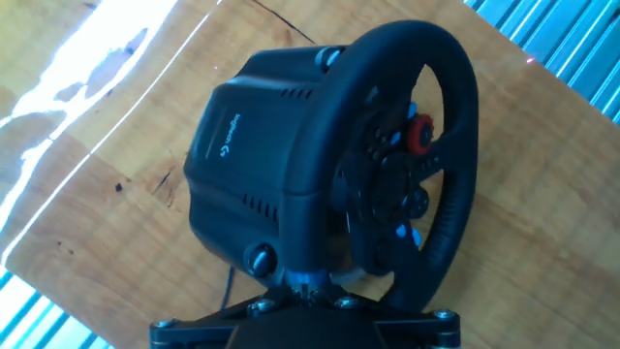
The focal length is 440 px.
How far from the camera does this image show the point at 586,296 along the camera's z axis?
569mm

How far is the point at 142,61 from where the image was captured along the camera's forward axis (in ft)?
1.75

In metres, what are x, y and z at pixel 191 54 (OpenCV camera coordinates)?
(-0.150, -0.143, 0.541)

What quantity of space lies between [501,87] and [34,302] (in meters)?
0.63

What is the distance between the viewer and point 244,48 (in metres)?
0.55

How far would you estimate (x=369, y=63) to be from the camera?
0.968ft

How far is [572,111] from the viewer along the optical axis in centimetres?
58.5

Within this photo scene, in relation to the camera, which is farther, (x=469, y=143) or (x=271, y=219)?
(x=469, y=143)

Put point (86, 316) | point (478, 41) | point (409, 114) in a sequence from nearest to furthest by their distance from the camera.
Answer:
point (409, 114)
point (86, 316)
point (478, 41)

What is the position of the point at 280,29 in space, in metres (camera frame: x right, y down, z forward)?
(-0.041, -0.179, 0.555)

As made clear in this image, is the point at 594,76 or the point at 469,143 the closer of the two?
the point at 469,143

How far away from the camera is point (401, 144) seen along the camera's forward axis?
1.245 ft

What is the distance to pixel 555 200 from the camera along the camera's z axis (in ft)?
1.88

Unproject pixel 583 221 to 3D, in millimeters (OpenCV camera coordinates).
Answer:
(355, 66, 576)

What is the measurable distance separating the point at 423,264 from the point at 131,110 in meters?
0.38

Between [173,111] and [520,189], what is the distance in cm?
45.1

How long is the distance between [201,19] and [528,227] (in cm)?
49.2

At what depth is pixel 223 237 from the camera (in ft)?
1.43

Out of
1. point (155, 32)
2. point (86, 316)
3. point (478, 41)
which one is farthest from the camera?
point (478, 41)

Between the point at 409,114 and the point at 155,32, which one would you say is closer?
the point at 409,114

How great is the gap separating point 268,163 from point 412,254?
6.45 inches

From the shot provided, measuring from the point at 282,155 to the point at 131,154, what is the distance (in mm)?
231

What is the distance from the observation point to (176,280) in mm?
519
